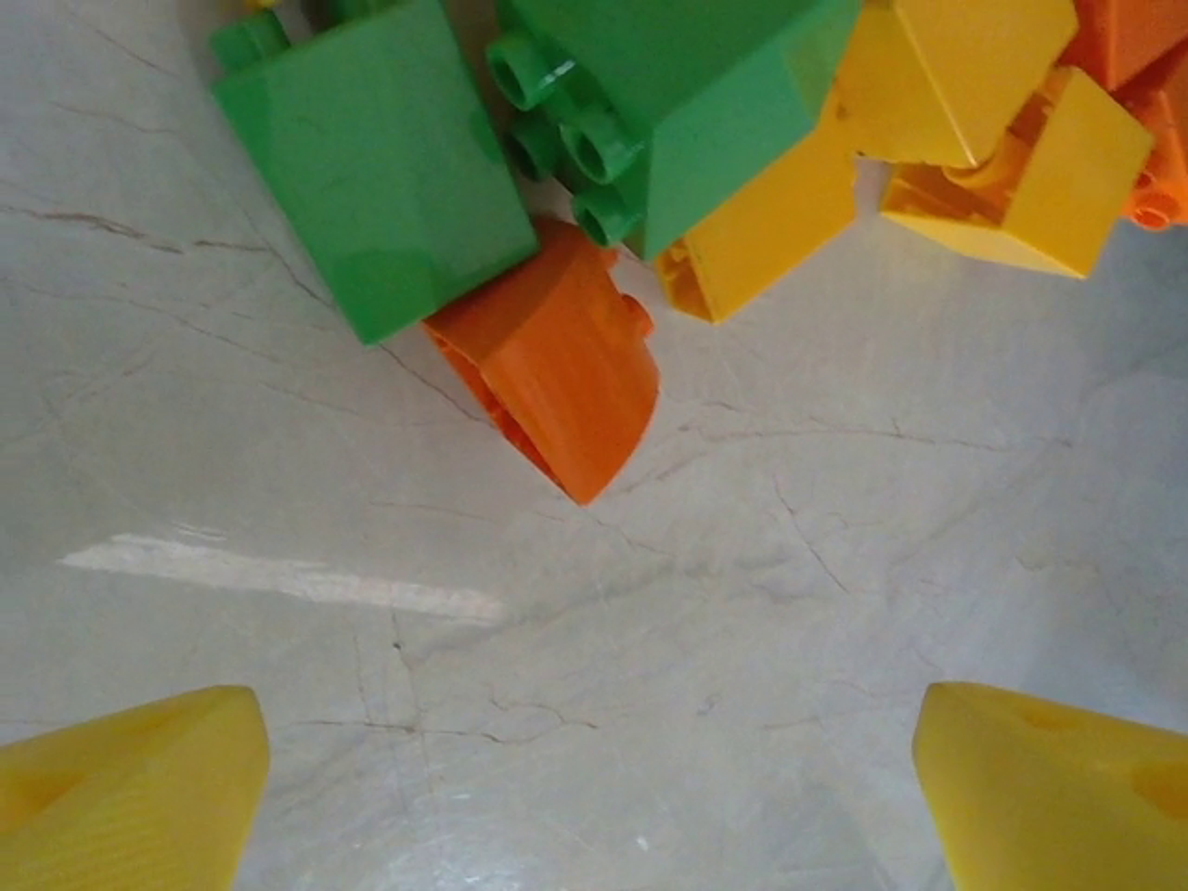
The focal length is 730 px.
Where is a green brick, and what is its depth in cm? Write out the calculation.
Pixel: (361, 121)
Edges: (274, 198), (477, 96)
Span in pixels = √((477 - 274)² + (198 - 96)²) = 227 px
Physical span ≈ 3.1 cm
Distance = focal length × physical span / span in pixels = 730 × 3.1 / 227 = 10.0 cm
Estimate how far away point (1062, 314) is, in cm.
22.1
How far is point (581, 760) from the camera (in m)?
0.189
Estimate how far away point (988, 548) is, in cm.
25.3
